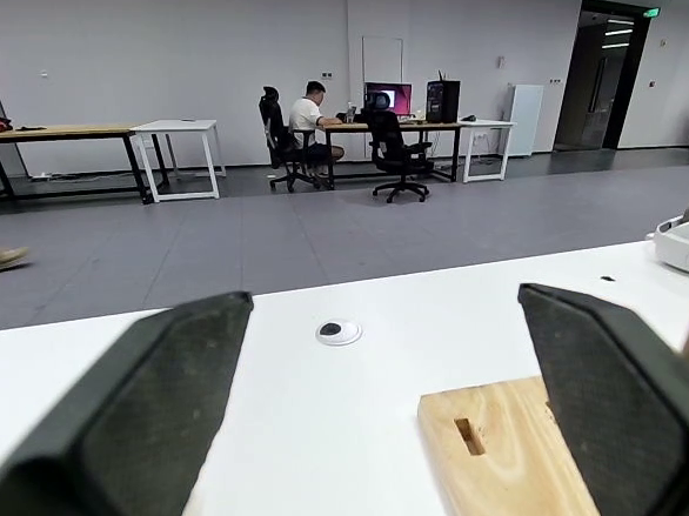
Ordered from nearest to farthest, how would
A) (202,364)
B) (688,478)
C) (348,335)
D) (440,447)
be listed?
1. (688,478)
2. (202,364)
3. (440,447)
4. (348,335)

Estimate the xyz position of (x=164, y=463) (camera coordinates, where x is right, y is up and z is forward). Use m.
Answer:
(-0.031, -0.036, 0.061)

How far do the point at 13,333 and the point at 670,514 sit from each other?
67.1cm

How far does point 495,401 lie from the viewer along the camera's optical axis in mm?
298

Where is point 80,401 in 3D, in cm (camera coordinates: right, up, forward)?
(-3.8, -2.1, 5.3)

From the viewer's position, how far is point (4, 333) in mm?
499

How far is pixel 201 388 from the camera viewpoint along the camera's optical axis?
74mm

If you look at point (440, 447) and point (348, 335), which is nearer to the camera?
point (440, 447)

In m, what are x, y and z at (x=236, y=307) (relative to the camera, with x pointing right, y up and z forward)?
(-0.027, -0.013, 0.092)

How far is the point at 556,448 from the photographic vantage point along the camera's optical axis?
246 millimetres

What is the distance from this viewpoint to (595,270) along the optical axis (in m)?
0.64

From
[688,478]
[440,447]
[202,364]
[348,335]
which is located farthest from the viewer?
[348,335]

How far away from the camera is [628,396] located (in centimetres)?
5.4

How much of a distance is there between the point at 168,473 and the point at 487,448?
25.9cm

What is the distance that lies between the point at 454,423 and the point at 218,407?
254 mm

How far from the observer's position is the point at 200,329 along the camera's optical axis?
74 mm

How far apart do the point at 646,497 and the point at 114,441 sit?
80 millimetres

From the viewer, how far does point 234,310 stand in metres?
0.09

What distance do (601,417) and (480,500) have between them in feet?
0.68

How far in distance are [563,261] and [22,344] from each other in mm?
880

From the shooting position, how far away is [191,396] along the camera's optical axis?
6.9cm

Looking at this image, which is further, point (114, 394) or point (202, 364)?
point (202, 364)
